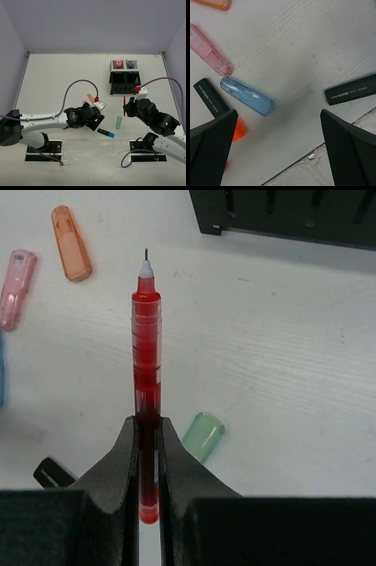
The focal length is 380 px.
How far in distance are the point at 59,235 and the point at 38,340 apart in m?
0.109

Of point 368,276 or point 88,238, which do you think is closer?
point 368,276

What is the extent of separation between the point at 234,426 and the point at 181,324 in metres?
0.103

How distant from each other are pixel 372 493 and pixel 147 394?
24.9 centimetres

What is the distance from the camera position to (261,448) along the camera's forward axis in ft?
1.059

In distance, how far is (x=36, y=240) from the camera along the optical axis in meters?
0.387

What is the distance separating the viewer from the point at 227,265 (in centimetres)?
34.9

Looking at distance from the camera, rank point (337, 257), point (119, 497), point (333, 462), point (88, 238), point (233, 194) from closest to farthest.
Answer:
point (119, 497) → point (233, 194) → point (333, 462) → point (337, 257) → point (88, 238)

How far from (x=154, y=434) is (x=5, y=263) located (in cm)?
34.8

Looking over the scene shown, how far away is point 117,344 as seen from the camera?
1.169 feet

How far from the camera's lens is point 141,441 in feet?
0.444

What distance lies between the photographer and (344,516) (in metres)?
0.035

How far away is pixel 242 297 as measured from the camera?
1.124 ft

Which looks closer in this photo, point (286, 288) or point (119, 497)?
point (119, 497)

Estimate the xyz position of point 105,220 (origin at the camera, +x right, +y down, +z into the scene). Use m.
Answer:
(-0.084, -0.161, 0.377)

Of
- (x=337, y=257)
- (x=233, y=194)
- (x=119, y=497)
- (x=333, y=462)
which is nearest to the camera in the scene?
(x=119, y=497)

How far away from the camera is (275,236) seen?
34.1 cm

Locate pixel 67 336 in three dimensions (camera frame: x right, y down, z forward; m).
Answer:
(-0.120, -0.042, 0.367)

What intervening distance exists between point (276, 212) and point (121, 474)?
26.8 centimetres

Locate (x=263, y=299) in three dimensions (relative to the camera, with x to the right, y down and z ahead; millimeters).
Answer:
(66, -69, 339)

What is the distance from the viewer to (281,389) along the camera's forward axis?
12.86 inches

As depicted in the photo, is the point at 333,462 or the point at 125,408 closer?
the point at 333,462

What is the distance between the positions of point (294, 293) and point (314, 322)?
3.1 centimetres
